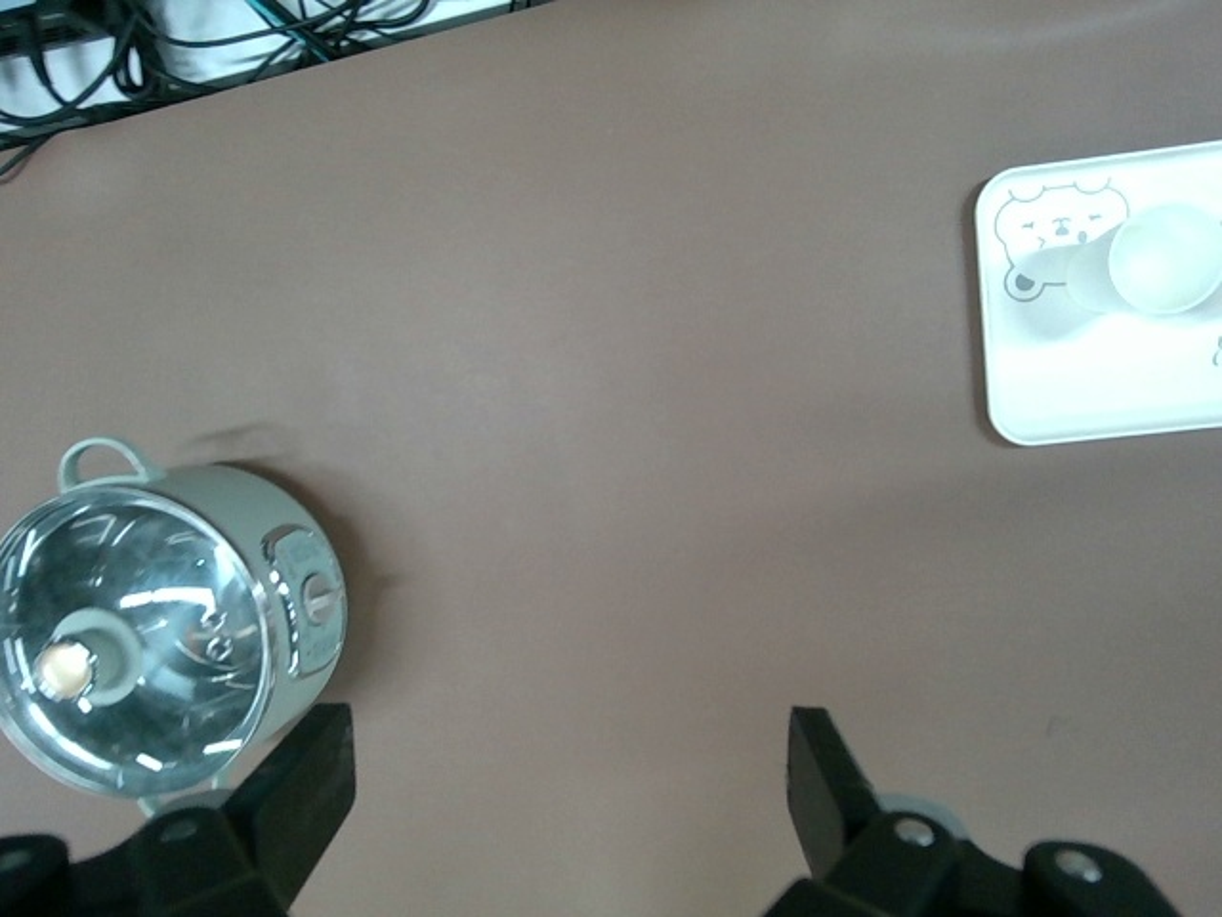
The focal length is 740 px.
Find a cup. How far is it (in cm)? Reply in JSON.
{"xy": [1156, 266], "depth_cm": 51.4}
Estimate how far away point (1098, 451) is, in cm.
60.5
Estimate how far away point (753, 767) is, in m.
0.655
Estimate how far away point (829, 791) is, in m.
0.117
